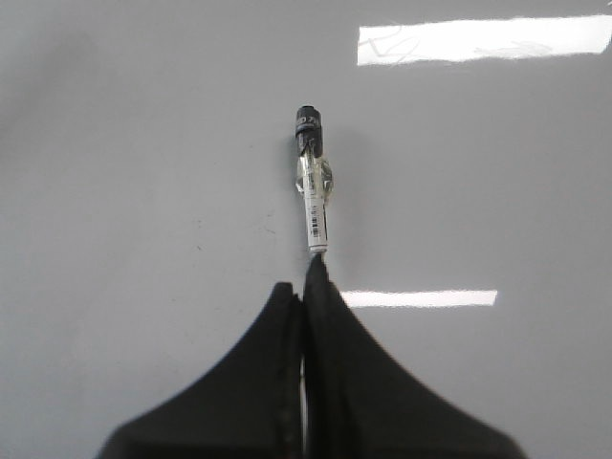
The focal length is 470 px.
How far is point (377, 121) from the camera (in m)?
0.397
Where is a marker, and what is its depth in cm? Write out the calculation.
Pixel: (314, 186)
Edge pixels: (314, 107), (314, 251)
Size in the image = 251 - 107 = 144 px
Actual size ≈ 11.2 cm
Distance from the camera = focal length × actual size / size in the image = 470 × 11.2 / 144 = 36.6 cm
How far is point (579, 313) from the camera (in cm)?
35.7
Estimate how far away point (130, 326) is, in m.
0.357
